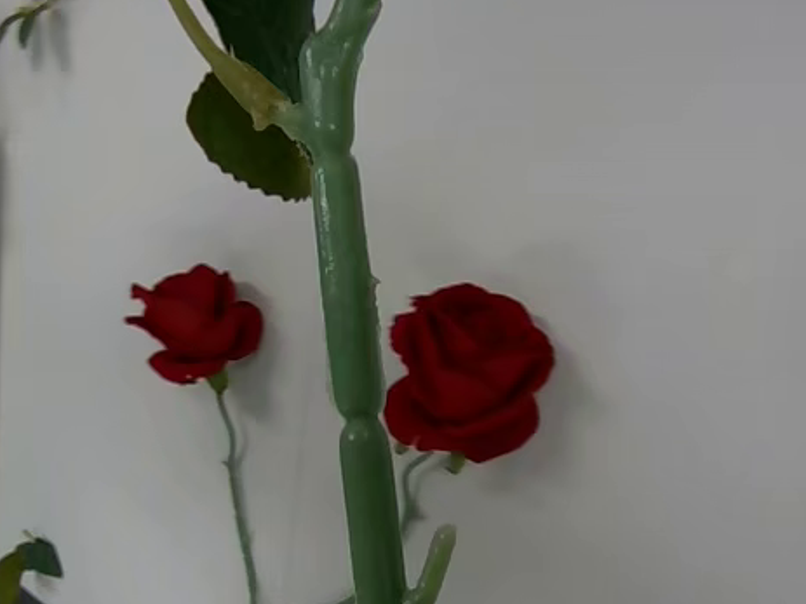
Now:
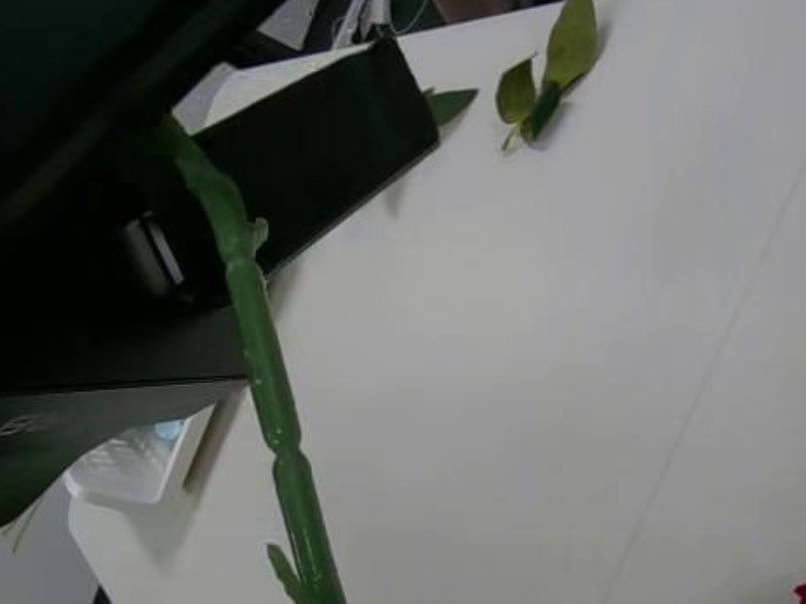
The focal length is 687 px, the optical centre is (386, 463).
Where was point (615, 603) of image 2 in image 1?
[316, 379]
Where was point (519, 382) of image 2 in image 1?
[208, 214]
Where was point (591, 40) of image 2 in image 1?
out of view
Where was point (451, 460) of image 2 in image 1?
hidden
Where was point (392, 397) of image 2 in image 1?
[118, 260]
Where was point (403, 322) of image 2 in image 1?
[106, 185]
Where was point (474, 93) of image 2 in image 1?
out of view
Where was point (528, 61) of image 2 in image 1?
out of view
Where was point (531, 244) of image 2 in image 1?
[184, 78]
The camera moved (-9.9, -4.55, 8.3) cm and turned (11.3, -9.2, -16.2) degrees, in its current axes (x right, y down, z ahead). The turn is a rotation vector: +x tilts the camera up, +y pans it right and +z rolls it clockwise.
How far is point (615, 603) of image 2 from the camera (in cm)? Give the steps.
In image 1: (316, 379)
Lens distortion: small
Without the rotation = (316, 379) rotated by (-11.3, 9.2, 16.2) degrees = (433, 513)
Disparity in x = 433 - 615 = -182 px
Pixels from centre = 433 - 386 = 47 px
Depth = (focal length * move right - pixels from centre * move ahead) / disparity = (687 * (-9.9) - 47 * 8.3) / (-182) = (-6801.3 - 390.1) / (-182) = -7191.4 / (-182) = 39.5 cm
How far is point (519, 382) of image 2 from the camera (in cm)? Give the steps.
In image 1: (208, 214)
Lens distortion: small
Without the rotation = (208, 214) rotated by (-11.3, 9.2, 16.2) degrees = (379, 339)
Disparity in x = 379 - 519 = -140 px
Pixels from centre = 379 - 386 = -7 px
Depth = (focal length * move right - pixels from centre * move ahead) / disparity = (687 * (-9.9) - (-7) * 8.3) / (-140) = (-6801.3 - (-58.1)) / (-140) = -6743.2 / (-140) = 48.2 cm
